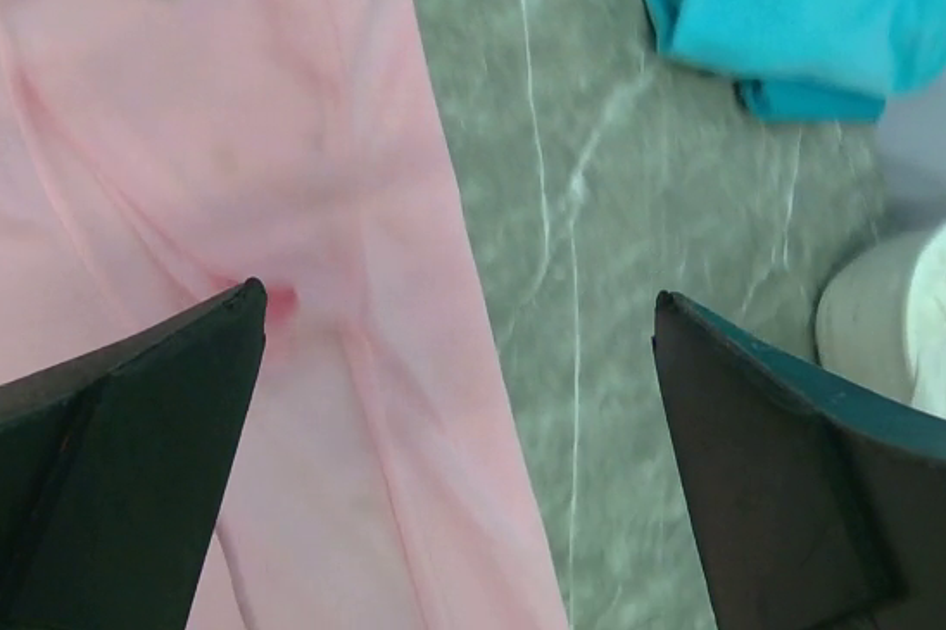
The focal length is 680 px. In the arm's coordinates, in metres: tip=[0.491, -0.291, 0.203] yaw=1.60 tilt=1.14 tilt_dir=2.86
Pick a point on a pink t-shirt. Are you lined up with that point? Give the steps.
Pink t-shirt: pixel (208, 123)
Going straight down, the gripper lands at: (243, 313)
Error right in the image ≈ -0.022 m
Error up in the image ≈ 0.083 m
Image right, in the arm's axes = (cos(yaw), sin(yaw)) = (cos(1.60), sin(1.60)) = (-0.029, 1.000)
Image up, in the arm's axes = (-sin(yaw), cos(yaw)) = (-1.000, -0.029)
Move = error right × image right + error up × image up = -0.022 × (-0.029, 1.000) + 0.083 × (-1.000, -0.029) = (-0.082, -0.024) m
Target = tip + move = (0.491, -0.291) + (-0.082, -0.024) = (0.409, -0.315) m
Length of the move = √((-0.082)² + (-0.024)²) = 0.085 m
Lined up (within 0.02 m)? 0.085 ≥ 0.02, so no
